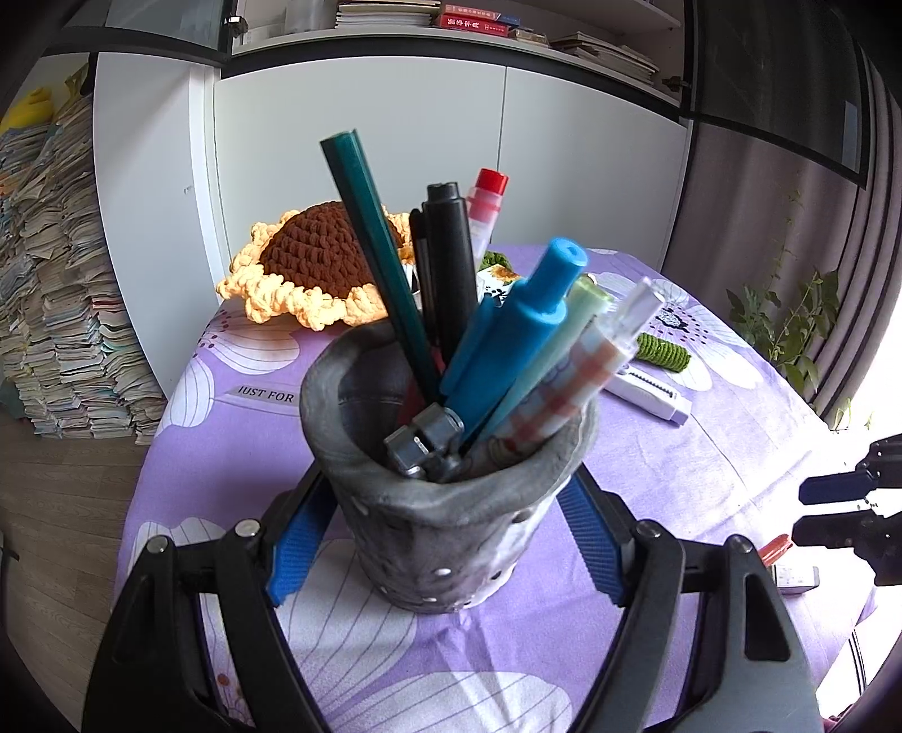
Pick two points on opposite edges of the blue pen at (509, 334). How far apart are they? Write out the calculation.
True size: about 1.4 cm
Opposite edges: (477, 309), (535, 354)
Size in the image = sqrt((535 - 477)^2 + (354 - 309)^2) = 73 px
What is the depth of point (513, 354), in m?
0.061
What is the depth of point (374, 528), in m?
0.066
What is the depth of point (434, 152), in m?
0.526
